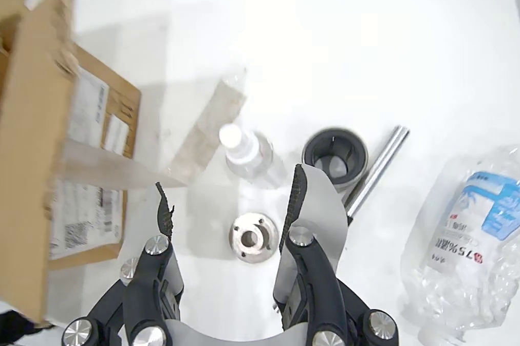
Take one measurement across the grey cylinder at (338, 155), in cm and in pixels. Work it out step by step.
True span ≈ 5.2 cm
Edge pixels: (313, 135), (363, 176)
Span in pixels = sqrt((363 - 313)^2 + (176 - 135)^2) = 65 px
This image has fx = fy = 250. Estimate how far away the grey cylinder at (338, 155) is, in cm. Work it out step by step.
Distance = focal length * true span / span in pixels = 250 * 5.2 / 65 = 20.0 cm
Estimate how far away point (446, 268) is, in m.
0.180
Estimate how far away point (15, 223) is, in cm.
15.2
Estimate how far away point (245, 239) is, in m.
0.281
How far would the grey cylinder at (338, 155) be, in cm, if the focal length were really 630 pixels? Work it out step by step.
Distance = focal length * true span / span in pixels = 630 * 5.2 / 65 = 50.4 cm
